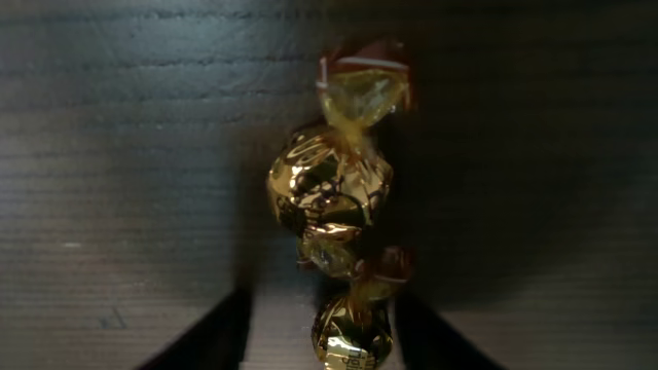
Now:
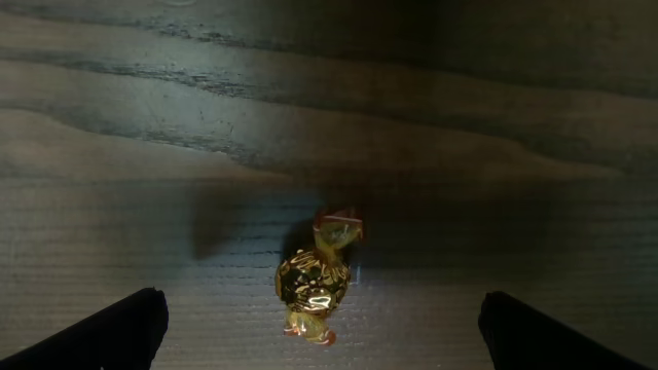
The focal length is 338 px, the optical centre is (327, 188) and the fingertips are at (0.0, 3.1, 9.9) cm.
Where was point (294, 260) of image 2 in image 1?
[293, 153]
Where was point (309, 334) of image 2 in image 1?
[334, 268]
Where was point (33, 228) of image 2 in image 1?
out of view
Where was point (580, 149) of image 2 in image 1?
out of view
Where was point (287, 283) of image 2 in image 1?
[284, 192]
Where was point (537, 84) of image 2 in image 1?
out of view
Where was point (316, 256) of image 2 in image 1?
[328, 143]
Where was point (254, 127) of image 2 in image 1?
out of view
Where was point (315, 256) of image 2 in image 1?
[326, 143]
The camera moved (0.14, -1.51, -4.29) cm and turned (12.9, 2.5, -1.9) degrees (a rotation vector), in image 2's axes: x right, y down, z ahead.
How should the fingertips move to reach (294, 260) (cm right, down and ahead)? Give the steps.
In image 1: (293, 153)
Lens distortion: small
Corrected for the turn = (293, 153) rotated by (-12.9, -2.5, 1.9) degrees = (278, 228)
Parallax in y = 228 - 260 = -32 px
Pixels from centre = 228 - 188 = 40 px
Depth = (focal length * move down - pixels from centre * move ahead) / parallax = (338 * (-1.51) - 40 * (-4.29)) / (-32) = (-510.38 - (-171.6)) / (-32) = -338.78 / (-32) = 10.6 cm
Right of the camera = (x - centre x) * depth / focal length = (294 - 327) * 10.6 / 338 = -1.0 cm
Down from the camera = (y - centre y) * depth / focal length = (260 - 188) * 10.6 / 338 = 2.3 cm
From the fingertips = (right, down, depth) - fingertips = (-1.0, 2.3, 10.6) - (0.0, 3.1, 9.9) = (-1.0, -0.8, 0.7) cm
Between the fingers? maybe
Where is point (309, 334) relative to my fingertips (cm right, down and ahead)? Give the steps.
In image 1: (334, 268)
Lens distortion: small
Corrected for the turn = (334, 268) rotated by (-12.9, -2.5, 1.9) degrees = (315, 354)
Parallax in y = 354 - 334 = 20 px
Pixels from centre = 354 - 188 = 166 px
Depth = (focal length * move down - pixels from centre * move ahead) / parallax = (338 * (-1.51) - 166 * (-4.29)) / 20 = (-510.38 - (-712.14)) / 20 = 201.76 / 20 = 10.1 cm
Right of the camera = (x - centre x) * depth / focal length = (309 - 327) * 10.1 / 338 = -0.5 cm
Down from the camera = (y - centre y) * depth / focal length = (334 - 188) * 10.1 / 338 = 4.4 cm
From the fingertips = (right, down, depth) - fingertips = (-0.5, 4.4, 10.1) - (0.0, 3.1, 9.9) = (-0.5, 1.3, 0.2) cm
Between the fingers? maybe
